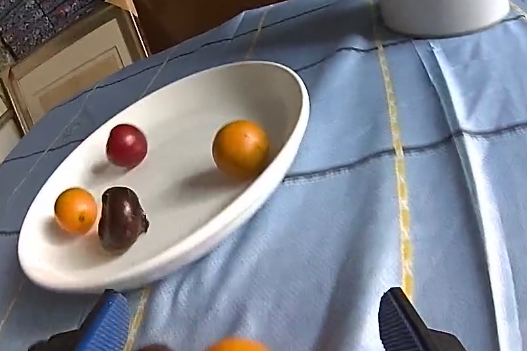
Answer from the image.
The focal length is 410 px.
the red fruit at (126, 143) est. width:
36 millimetres
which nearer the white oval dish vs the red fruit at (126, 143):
the white oval dish
